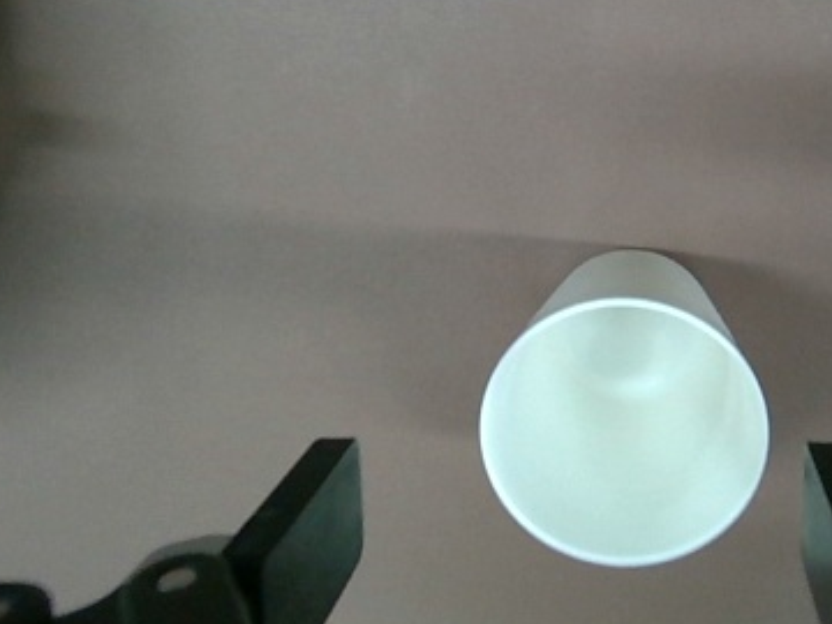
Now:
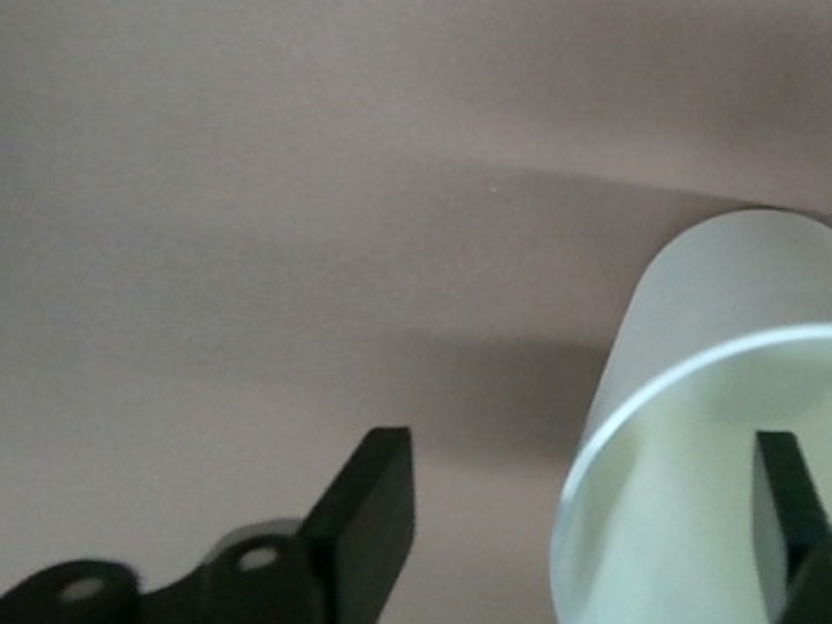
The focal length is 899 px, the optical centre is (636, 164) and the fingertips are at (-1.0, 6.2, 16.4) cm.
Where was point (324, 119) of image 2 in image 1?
[348, 207]
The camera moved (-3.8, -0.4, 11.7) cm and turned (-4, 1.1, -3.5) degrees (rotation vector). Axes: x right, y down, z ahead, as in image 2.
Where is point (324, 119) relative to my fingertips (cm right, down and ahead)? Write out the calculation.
In image 1: (348, 207)
Lens distortion: small
Corrected for the turn = (348, 207) rotated by (4, -1.1, 3.5) degrees = (329, 126)
Shift in y = 126 - 119 = 7 px, too small to triangulate
Depth by eye ~ 19.4 cm
Right of the camera = (x - centre x) * depth / focal length = (324 - 636) * 19.4 / 899 = -6.7 cm
Down from the camera = (y - centre y) * depth / focal length = (119 - 164) * 19.4 / 899 = -1.0 cm
Offset = (right, down, depth) - fingertips = (-6.7, -1.0, 19.4) - (-1.0, 6.2, 16.4) = (-5.7, -7.2, 3.0) cm
Between the fingers? no
